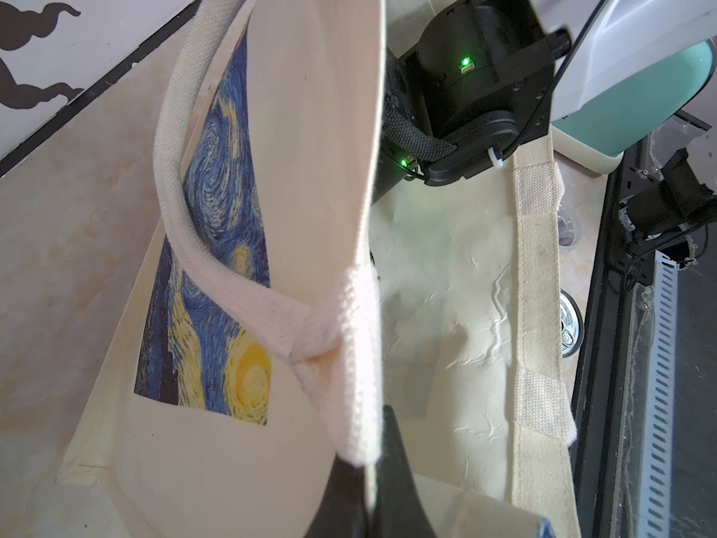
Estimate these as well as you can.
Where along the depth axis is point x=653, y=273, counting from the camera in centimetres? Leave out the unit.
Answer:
43.4
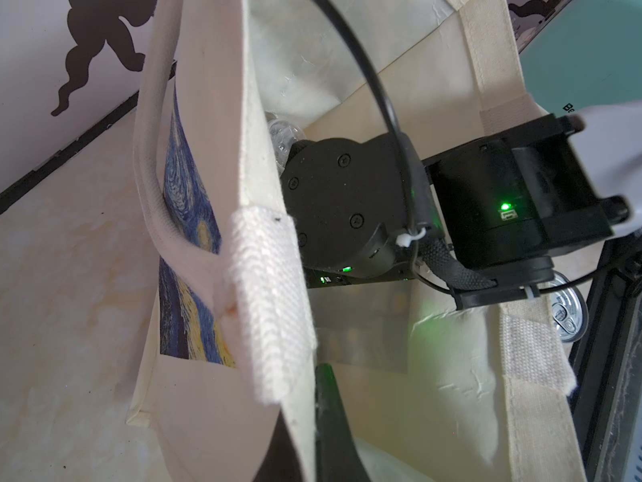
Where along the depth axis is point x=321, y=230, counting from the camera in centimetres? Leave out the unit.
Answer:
12.0
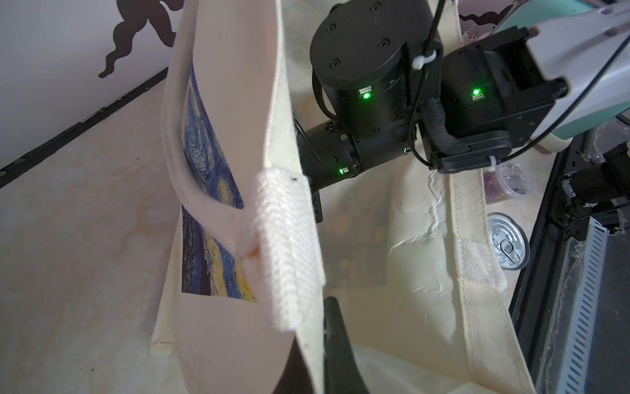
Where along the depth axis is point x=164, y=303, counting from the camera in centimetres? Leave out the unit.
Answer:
28.9
